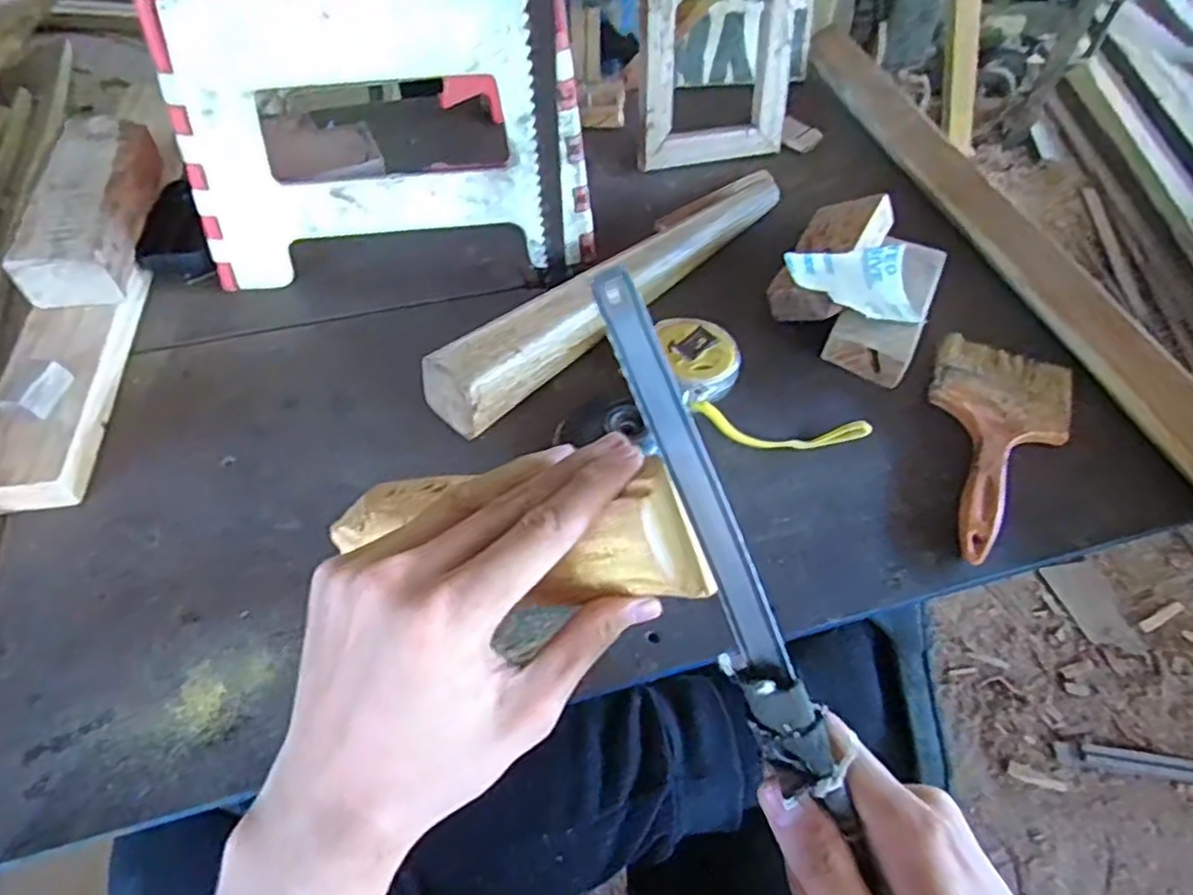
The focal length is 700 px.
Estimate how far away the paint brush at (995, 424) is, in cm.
46.8
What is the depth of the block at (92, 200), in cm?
52.2
